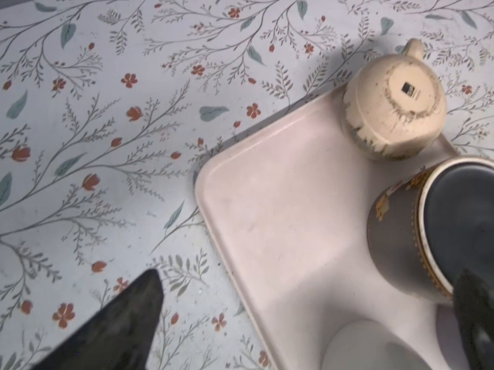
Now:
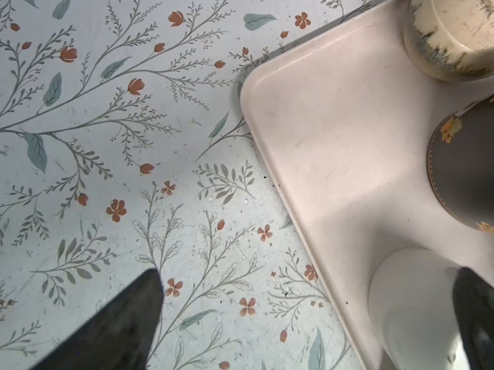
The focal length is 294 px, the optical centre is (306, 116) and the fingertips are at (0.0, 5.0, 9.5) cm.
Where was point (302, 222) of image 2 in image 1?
[255, 307]
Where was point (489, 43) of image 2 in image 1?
[403, 137]
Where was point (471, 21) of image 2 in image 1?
[388, 121]
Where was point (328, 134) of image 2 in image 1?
[278, 217]
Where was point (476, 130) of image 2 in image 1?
[398, 213]
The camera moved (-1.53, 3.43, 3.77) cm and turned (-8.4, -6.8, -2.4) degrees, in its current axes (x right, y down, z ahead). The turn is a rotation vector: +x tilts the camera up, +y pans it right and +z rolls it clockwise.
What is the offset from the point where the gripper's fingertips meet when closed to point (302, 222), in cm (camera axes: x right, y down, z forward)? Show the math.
Same point in image 1: (255, 307)
Lens distortion: small, but non-square pixels can throw off triangulation
Estimated depth ~ 25.5 cm
Right of the camera ~ -0.3 cm
Down from the camera ~ 8.6 cm
From the fingertips = (right, down, depth) - fingertips = (-0.3, 8.6, 25.5) - (0.0, 5.0, 9.5) = (-0.3, 3.6, 16.0) cm
Between the fingers? no
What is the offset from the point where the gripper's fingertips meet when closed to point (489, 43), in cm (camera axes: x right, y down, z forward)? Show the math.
Same point in image 1: (403, 137)
Lens distortion: small, but non-square pixels can throw off triangulation
Estimated depth ~ 21.5 cm
Right of the camera ~ 13.4 cm
Down from the camera ~ -5.1 cm
From the fingertips = (right, down, depth) - fingertips = (13.4, -5.1, 21.5) - (0.0, 5.0, 9.5) = (13.4, -10.1, 12.0) cm
Between the fingers? no
